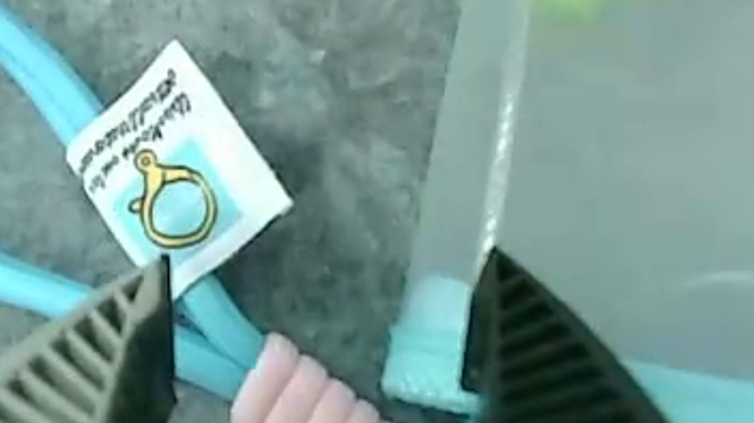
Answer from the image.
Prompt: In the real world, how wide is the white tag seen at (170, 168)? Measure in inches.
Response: 1.0

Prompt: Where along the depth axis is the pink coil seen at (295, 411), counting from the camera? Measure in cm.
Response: 14.2

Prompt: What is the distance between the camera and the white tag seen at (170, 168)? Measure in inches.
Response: 6.0

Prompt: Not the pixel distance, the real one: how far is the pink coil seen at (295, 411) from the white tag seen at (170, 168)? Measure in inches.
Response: 1.6

